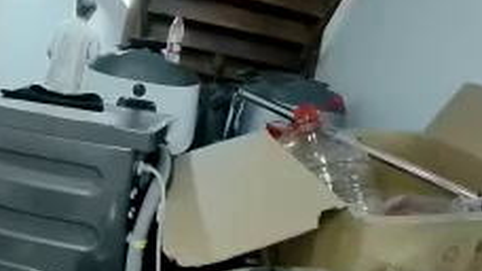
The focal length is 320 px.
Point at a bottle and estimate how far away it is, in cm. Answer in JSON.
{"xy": [328, 157], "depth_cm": 75.0}
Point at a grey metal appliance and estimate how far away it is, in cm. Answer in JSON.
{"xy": [3, 197], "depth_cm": 40.7}
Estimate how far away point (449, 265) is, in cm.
44.4
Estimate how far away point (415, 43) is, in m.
1.431
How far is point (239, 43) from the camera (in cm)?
241.5
